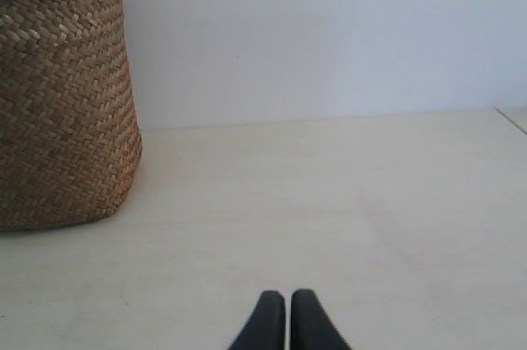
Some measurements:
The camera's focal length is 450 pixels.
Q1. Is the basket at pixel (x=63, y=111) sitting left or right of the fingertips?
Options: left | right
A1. left

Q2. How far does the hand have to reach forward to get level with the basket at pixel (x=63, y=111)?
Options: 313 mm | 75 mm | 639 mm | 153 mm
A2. 313 mm

